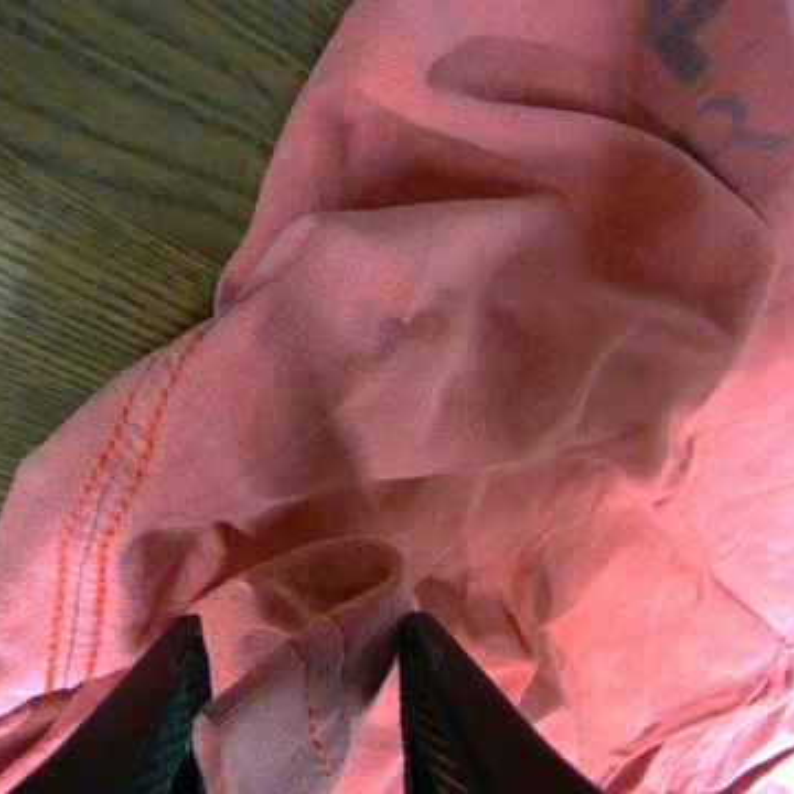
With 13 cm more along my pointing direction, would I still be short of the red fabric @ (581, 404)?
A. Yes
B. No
B. No

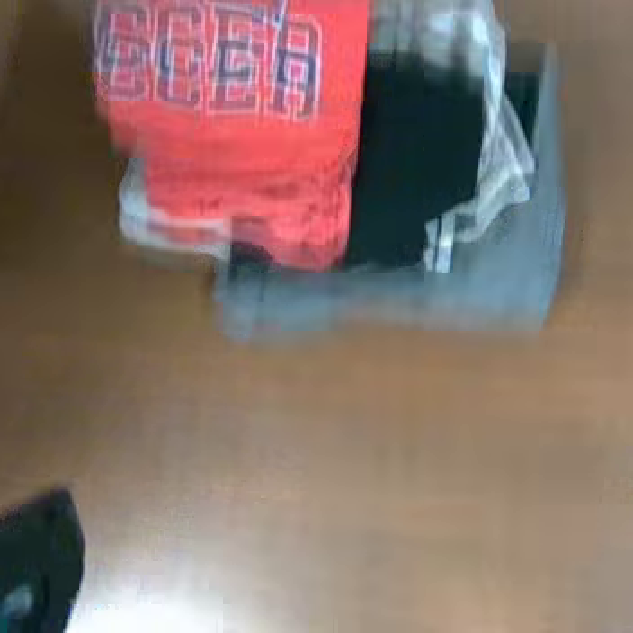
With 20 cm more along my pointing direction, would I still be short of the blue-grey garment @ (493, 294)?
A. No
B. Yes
B. Yes

